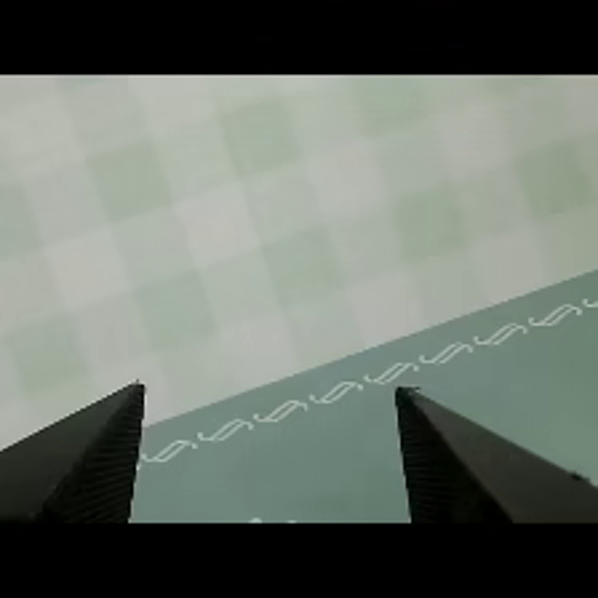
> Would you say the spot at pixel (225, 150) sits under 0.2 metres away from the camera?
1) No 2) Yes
1
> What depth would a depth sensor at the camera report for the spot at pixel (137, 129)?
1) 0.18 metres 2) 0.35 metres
2
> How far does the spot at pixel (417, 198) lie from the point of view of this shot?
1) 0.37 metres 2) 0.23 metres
1
